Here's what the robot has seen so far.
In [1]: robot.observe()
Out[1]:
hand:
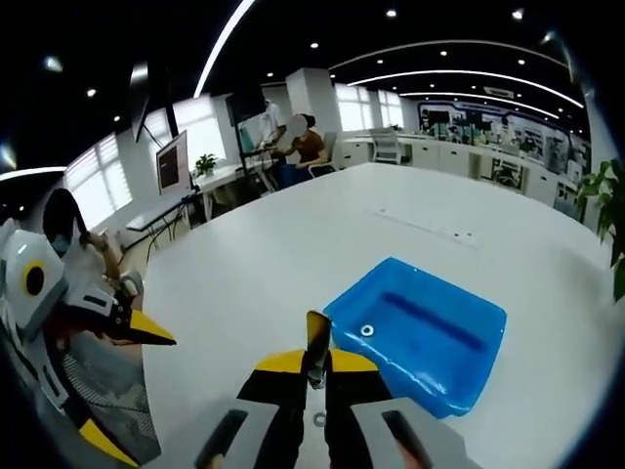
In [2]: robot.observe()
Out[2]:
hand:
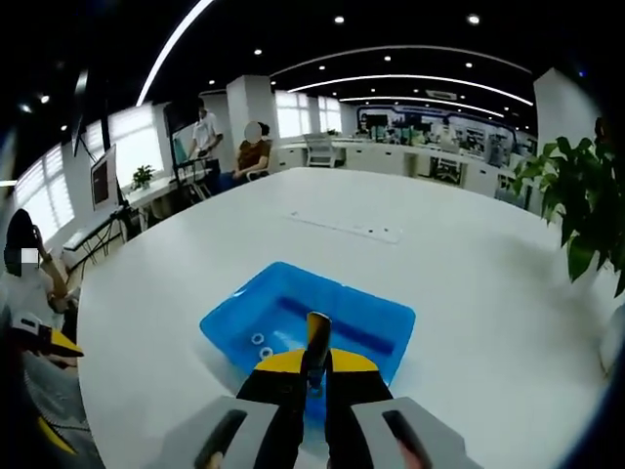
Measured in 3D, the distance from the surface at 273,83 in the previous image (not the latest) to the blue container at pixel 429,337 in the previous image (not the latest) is 5.3 m.
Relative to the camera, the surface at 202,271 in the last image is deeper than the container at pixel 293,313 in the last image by 0.1 m.
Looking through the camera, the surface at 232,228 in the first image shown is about 0.6 m away.
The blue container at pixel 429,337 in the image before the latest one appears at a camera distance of 0.2 m.
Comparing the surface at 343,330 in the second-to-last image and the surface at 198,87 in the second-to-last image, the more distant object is the surface at 198,87 in the second-to-last image.
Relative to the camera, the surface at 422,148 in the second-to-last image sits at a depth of 2.1 m.
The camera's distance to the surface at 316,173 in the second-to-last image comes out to 2.1 m.
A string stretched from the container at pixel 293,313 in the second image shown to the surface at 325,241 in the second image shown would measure 0.2 m.
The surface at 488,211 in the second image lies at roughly 0.5 m from the camera.
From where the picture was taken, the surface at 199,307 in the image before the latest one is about 0.3 m away.
